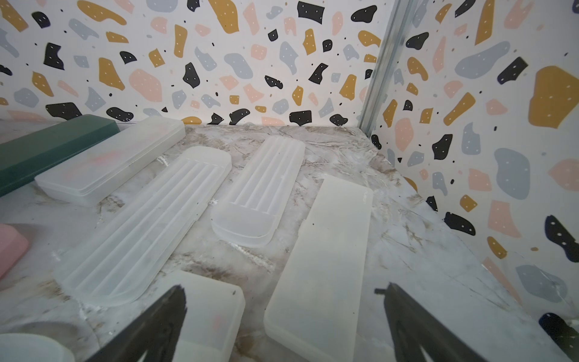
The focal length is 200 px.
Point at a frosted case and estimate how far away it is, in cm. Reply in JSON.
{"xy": [246, 215], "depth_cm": 23.8}
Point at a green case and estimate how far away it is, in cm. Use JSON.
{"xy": [55, 147], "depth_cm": 29.2}
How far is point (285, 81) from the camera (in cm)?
45.1
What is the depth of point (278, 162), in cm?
32.1
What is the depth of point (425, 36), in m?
0.367
